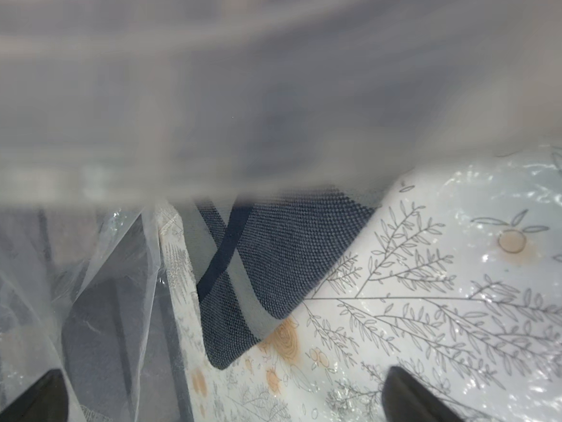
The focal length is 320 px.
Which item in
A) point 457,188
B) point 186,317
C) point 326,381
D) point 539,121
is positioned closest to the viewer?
point 539,121

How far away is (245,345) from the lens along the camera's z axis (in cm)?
26.4

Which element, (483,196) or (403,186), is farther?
(403,186)

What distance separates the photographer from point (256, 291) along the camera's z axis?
0.25 m

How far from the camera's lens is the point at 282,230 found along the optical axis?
215mm

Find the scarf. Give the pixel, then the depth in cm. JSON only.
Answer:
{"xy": [274, 261], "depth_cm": 23.0}

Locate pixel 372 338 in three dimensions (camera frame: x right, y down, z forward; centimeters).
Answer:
(4.9, 6.7, 19.7)

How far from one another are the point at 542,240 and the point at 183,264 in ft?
1.33

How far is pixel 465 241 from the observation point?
0.15 metres

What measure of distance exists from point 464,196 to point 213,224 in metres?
0.20

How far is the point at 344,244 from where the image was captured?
0.620 ft

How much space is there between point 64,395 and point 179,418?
587 millimetres

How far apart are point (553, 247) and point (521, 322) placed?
0.03m

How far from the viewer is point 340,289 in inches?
8.29

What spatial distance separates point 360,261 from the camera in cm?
19.5

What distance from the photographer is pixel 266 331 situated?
0.828 feet

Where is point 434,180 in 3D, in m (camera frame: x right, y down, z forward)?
(0.064, -0.013, 0.154)

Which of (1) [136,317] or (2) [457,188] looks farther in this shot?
(1) [136,317]
